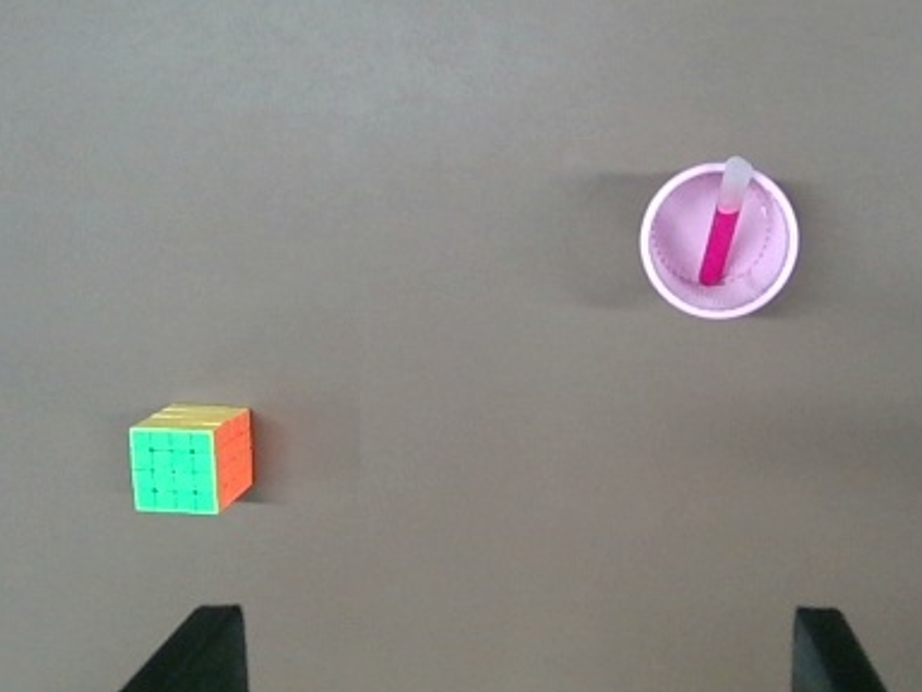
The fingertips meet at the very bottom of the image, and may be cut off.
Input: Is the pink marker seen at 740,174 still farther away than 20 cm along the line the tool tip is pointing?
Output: yes
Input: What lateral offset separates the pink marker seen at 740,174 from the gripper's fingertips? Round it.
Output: right 0.10 m
